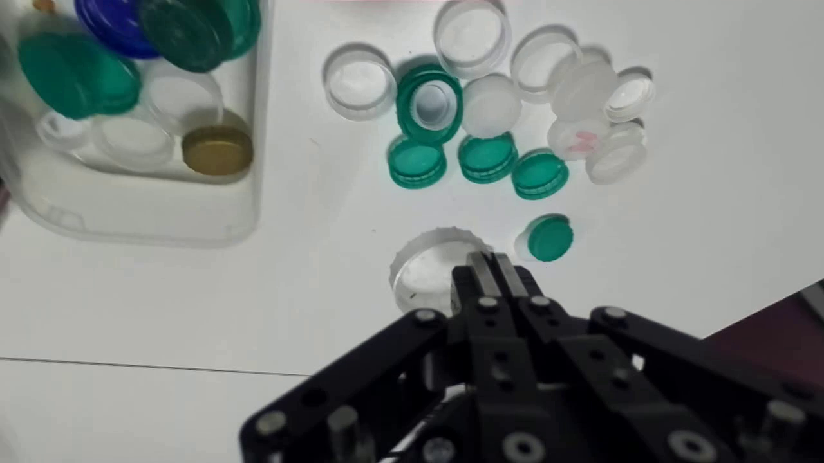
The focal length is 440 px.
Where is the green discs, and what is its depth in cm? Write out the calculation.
Pixel: (58, 74)
Edges: (77, 119), (81, 35)
Size in the image = √((81 - 77)² + (119 - 35)²) = 84 px
Actual size ≈ 4.0 cm
Distance = focal length × actual size / size in the image = 440 × 4.0 / 84 = 21.0 cm
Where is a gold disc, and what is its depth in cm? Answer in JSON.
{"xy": [218, 154], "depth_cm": 25.3}
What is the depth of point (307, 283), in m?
0.403
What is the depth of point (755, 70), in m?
0.285
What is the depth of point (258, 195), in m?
0.303
